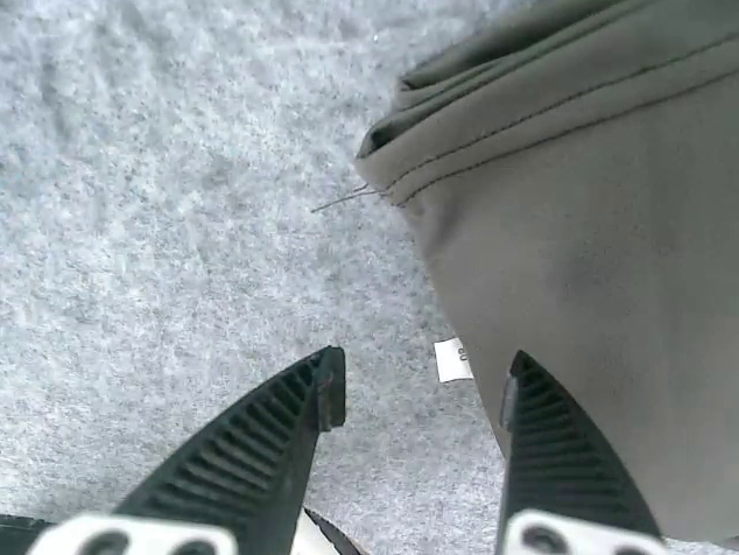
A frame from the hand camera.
| nearer item, the olive shirt located at (602,231) vs the spot at (464,405) | olive shirt located at (602,231) |
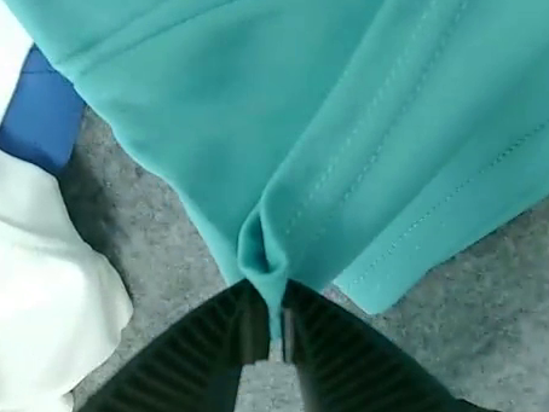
| nearer item, the spot at (115,337) vs the spot at (45,120) | spot at (45,120) |
